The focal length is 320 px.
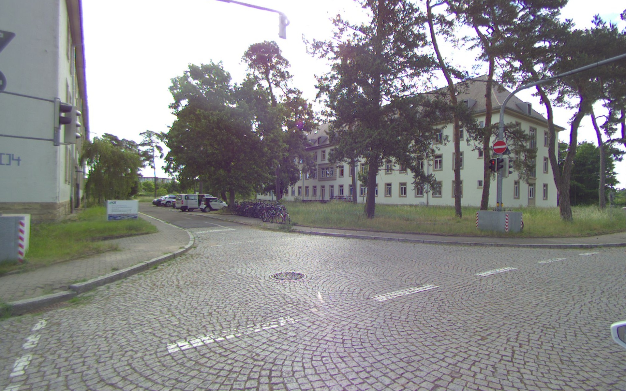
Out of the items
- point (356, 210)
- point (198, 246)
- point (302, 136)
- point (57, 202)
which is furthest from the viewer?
point (302, 136)

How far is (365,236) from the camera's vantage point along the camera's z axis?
13424 millimetres

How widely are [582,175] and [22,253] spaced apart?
10037 cm

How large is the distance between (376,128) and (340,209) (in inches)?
354

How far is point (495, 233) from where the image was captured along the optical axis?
1395 centimetres

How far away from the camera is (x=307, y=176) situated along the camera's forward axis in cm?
7003

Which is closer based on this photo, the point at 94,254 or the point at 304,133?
the point at 94,254

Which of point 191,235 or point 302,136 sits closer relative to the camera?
point 191,235

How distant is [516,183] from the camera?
39957mm

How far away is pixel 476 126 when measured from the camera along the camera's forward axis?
17.8m

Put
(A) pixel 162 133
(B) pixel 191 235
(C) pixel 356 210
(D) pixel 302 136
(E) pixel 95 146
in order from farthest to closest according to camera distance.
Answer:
(D) pixel 302 136 → (E) pixel 95 146 → (A) pixel 162 133 → (C) pixel 356 210 → (B) pixel 191 235

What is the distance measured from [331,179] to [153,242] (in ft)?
175

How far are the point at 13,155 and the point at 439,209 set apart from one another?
30078 millimetres

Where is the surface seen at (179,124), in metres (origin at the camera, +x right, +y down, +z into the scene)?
(-11.13, -5.79, 26.28)

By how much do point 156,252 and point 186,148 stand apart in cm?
1956

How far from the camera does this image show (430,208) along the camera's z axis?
32.4 metres

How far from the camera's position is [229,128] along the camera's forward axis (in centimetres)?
2618

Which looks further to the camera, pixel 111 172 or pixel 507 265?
pixel 111 172

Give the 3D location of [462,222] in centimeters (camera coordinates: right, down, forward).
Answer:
(830, 132, 1813)

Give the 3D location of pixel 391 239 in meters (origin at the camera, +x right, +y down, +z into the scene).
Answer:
(2.86, 1.53, 12.15)

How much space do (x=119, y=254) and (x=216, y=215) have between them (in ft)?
54.8

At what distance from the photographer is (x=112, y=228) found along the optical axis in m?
13.1

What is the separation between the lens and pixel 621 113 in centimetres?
3298
